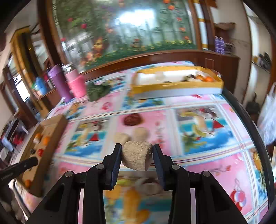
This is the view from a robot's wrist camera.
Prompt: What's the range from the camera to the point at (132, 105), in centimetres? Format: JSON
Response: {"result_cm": 31.0}

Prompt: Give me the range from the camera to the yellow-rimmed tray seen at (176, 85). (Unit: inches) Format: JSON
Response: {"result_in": 10.4}

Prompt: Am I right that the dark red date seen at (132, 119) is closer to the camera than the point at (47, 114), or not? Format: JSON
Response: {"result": true}

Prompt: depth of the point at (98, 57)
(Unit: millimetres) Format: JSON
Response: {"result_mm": 1151}

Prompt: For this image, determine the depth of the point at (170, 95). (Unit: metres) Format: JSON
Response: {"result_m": 0.293}

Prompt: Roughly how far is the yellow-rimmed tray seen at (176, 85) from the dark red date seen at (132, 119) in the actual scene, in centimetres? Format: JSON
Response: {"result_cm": 15.0}

